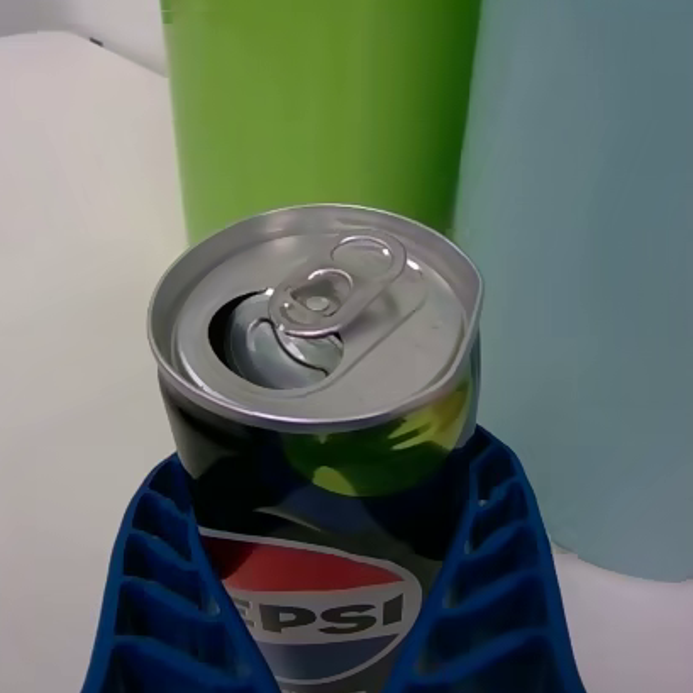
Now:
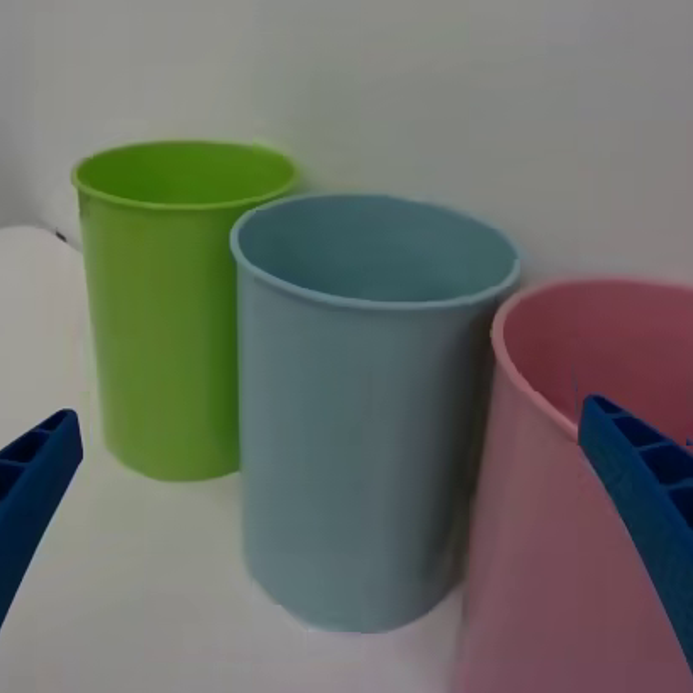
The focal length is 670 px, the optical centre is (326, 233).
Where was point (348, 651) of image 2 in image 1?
[677, 625]
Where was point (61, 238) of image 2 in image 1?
[96, 44]
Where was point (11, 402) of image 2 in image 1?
[48, 233]
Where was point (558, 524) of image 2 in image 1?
out of view
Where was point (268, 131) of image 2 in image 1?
out of view
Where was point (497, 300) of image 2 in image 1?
out of view
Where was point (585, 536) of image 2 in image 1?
out of view
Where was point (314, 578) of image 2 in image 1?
[617, 504]
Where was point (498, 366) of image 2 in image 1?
out of view
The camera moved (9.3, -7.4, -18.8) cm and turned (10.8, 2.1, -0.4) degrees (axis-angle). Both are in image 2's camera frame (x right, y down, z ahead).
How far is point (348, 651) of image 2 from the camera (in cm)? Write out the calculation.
Match in image 1: (677, 625)
Lens distortion: too large to triangulate
Estimated depth ~ 37.7 cm
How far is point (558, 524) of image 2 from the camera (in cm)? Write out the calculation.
Match in image 1: out of view, so can't triangulate
Estimated depth ~ 24.3 cm
